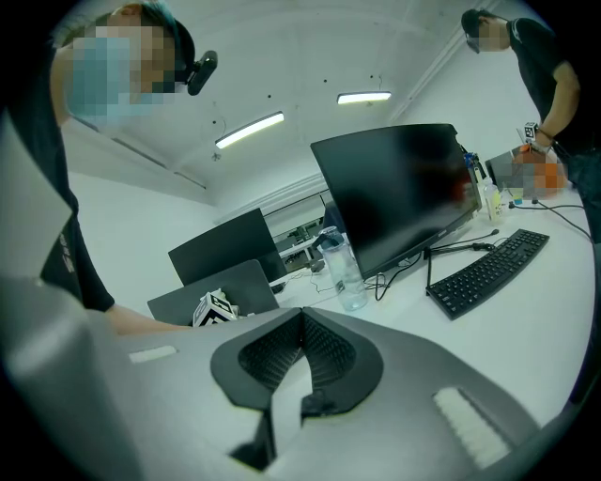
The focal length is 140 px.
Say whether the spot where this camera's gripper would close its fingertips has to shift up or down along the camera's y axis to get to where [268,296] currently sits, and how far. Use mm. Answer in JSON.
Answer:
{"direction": "down", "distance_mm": 169}

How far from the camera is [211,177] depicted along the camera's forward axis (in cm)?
308.7

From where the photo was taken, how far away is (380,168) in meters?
0.32

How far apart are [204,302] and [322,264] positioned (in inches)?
26.06

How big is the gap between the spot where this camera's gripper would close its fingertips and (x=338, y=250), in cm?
29.0

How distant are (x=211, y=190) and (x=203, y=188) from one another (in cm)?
23.7

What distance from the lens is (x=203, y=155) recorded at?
2401mm

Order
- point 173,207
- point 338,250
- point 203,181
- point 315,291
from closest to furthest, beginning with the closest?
1. point 338,250
2. point 315,291
3. point 173,207
4. point 203,181

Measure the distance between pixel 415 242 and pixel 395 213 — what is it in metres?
0.11

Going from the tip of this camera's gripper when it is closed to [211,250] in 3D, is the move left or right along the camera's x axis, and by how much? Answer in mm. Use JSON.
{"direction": "left", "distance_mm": 458}

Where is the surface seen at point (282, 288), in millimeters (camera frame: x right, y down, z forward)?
(-129, 313, 826)

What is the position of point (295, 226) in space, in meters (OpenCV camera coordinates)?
(-0.212, -0.271, 3.674)

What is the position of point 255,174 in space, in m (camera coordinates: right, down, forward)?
(-1.153, -1.528, 3.185)

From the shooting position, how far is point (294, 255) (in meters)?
3.48

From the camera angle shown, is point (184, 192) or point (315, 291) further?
point (184, 192)

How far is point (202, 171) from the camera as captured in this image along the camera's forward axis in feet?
9.09

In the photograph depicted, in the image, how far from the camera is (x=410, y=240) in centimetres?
33.7

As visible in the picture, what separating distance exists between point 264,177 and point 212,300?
11.196 ft

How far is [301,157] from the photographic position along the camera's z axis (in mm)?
3149

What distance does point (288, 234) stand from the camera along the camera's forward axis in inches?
145.00

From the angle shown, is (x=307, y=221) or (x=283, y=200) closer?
(x=283, y=200)

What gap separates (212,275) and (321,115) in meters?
3.54

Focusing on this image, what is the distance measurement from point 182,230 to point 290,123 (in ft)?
9.79

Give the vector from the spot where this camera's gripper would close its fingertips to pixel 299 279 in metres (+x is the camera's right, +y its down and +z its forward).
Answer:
(-0.021, 0.220, 0.789)

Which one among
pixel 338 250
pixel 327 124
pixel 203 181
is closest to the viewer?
pixel 338 250

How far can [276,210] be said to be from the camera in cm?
359.8
